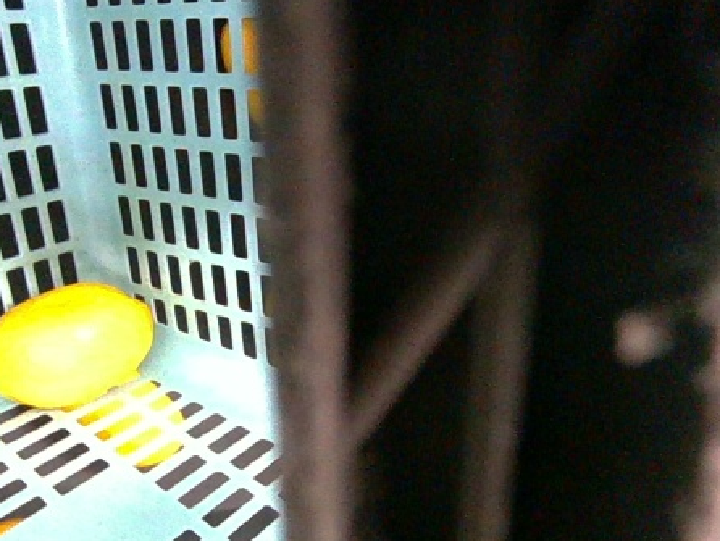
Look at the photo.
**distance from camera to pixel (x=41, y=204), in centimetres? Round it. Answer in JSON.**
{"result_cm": 31}

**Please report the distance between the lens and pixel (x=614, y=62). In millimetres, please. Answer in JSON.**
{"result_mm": 71}

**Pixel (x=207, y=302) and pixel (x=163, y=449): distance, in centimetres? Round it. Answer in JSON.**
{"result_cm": 7}

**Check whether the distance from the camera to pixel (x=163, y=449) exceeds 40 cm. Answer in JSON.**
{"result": false}

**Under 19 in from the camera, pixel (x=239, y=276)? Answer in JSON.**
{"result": true}

